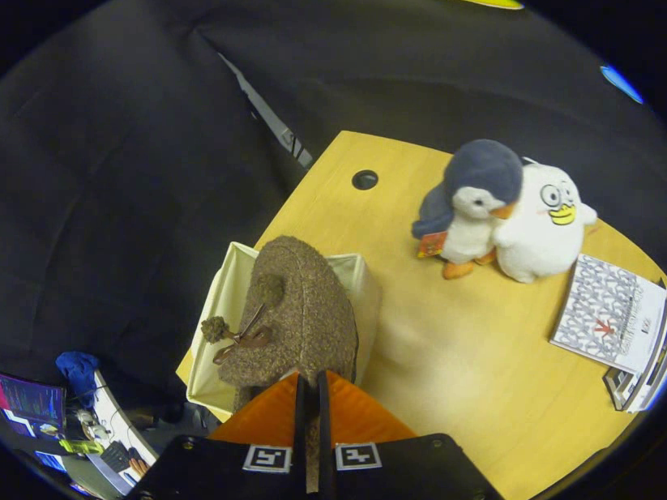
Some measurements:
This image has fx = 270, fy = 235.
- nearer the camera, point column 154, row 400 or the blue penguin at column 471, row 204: the blue penguin at column 471, row 204
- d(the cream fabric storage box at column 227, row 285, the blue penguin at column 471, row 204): 329 mm
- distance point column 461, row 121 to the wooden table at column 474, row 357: 513 mm
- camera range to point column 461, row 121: 454 mm
